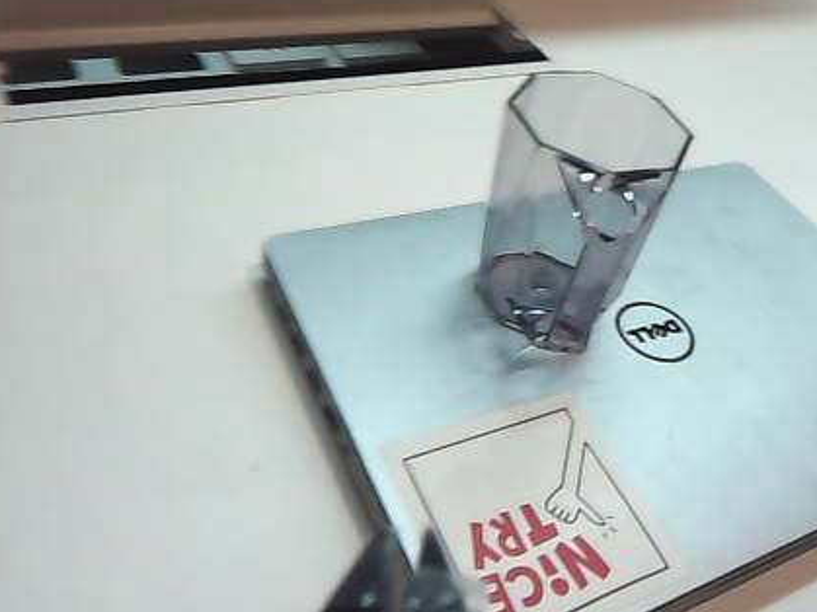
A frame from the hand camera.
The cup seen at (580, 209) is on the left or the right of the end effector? Right, as far as I can tell.
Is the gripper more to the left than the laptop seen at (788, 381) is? yep
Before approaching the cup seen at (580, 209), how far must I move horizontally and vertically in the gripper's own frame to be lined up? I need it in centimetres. To line the gripper up with the cup seen at (580, 209) in its own frame, it should move 4.1 centimetres right and 9.1 centimetres down.
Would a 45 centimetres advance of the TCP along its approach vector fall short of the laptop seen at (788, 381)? nope
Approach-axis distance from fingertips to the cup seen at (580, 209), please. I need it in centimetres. 24.3 centimetres from the fingertips.
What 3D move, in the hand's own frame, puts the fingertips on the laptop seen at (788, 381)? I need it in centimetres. It's 14.8 centimetres right, 19.9 centimetres down and 26.9 centimetres forward in the gripper's frame.
